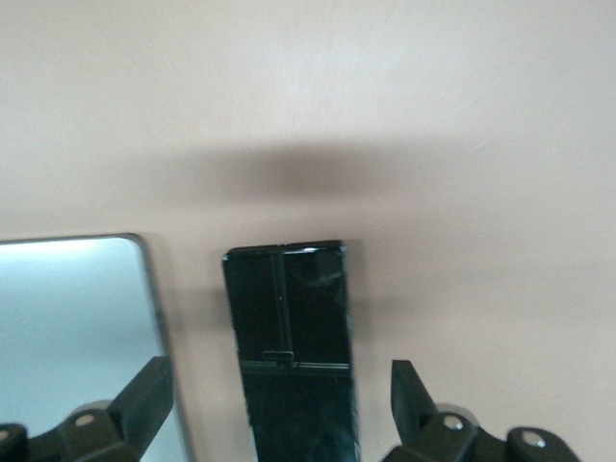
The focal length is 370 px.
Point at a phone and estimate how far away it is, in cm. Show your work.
Pixel: (289, 299)
Opposite edges: (239, 359), (350, 350)
Size in pixels = √((350 − 239)² + (359 − 350)²) = 111 px
Actual size ≈ 7.2 cm
Distance from the camera = focal length × actual size / size in pixels = 370 × 7.2 / 111 = 24.0 cm
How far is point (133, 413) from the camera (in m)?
0.117
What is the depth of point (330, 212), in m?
0.218
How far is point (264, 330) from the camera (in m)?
0.232
